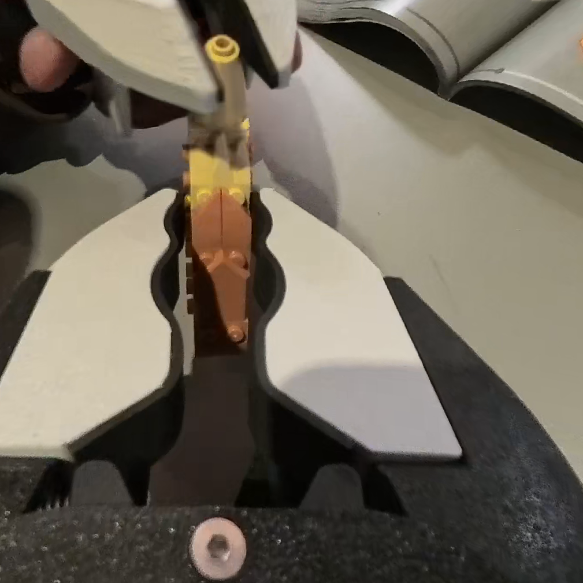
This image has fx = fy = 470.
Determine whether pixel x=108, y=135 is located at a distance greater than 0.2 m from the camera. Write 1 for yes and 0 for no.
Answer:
1
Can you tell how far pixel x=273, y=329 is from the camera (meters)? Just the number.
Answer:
0.085
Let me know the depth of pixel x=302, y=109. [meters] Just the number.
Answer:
0.230
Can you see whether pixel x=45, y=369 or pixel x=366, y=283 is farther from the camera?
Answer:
pixel x=366, y=283
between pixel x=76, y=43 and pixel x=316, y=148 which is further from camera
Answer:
pixel x=316, y=148
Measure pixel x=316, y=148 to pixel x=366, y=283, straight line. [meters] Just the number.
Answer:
0.136
